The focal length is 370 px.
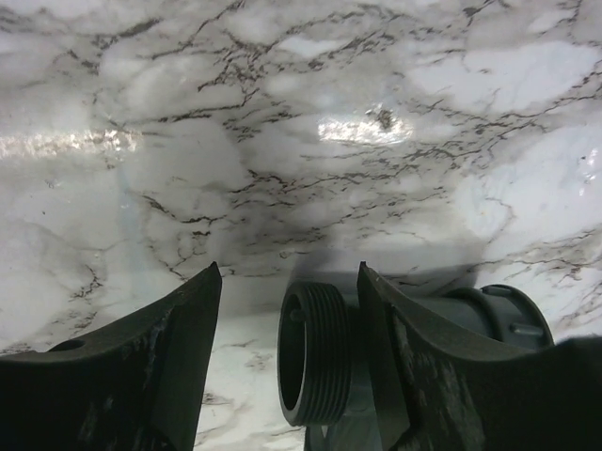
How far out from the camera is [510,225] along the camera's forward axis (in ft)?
0.589

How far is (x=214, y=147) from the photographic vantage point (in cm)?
13.1

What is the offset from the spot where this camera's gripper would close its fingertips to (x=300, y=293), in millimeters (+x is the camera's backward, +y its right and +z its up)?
(-3, 5, -8)

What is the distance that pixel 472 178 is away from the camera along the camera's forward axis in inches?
6.29

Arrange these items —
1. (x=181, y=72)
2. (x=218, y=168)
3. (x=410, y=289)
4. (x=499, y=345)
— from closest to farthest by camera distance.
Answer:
(x=499, y=345) < (x=181, y=72) < (x=218, y=168) < (x=410, y=289)

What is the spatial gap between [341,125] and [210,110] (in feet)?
0.154

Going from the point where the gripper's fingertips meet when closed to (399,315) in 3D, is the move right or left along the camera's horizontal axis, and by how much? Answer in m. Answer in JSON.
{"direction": "right", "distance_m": 0.030}

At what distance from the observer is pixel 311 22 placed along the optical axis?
0.376 ft

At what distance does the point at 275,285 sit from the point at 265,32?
0.105 metres

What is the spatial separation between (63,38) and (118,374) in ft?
0.315

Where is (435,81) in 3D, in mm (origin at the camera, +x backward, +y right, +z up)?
(-133, 48, 53)

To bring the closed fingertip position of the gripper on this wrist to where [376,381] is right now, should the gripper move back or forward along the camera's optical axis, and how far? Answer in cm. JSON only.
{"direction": "back", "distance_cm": 3.8}

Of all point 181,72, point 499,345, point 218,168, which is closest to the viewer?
point 499,345

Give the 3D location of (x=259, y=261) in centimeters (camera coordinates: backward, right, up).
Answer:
(-16.3, -2.0, -1.5)

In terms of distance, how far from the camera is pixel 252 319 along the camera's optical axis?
7.17 inches

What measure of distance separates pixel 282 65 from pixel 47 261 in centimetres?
11.7

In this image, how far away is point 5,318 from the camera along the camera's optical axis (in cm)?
15.4

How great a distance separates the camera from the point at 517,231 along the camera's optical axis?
18.3 cm

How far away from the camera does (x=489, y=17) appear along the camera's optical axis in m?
0.124

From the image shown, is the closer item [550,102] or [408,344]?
[408,344]

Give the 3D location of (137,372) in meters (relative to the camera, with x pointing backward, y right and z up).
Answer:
(-0.075, -0.034, -0.030)

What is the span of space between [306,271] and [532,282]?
135mm

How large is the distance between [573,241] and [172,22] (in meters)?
0.215

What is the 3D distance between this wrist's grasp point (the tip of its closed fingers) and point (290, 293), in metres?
0.017

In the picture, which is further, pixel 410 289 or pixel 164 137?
pixel 410 289

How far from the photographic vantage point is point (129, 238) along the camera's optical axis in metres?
0.144

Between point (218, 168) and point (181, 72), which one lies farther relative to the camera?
point (218, 168)
